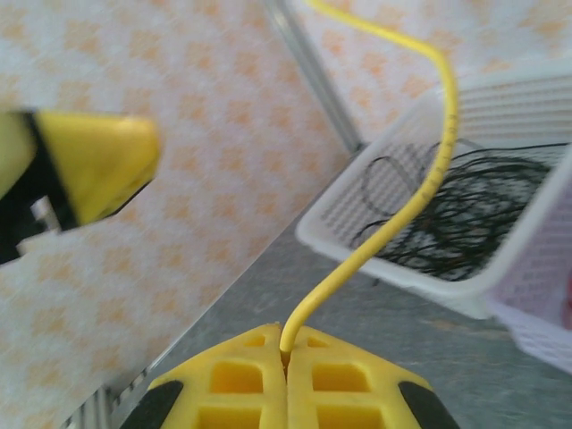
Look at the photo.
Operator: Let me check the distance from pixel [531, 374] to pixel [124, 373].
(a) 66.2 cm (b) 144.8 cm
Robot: (a)
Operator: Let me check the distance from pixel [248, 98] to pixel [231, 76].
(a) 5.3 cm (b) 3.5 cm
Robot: (a)
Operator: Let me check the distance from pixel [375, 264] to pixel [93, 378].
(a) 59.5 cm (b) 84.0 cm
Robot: (a)
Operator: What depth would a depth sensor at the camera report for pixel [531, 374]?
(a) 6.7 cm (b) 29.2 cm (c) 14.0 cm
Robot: (b)
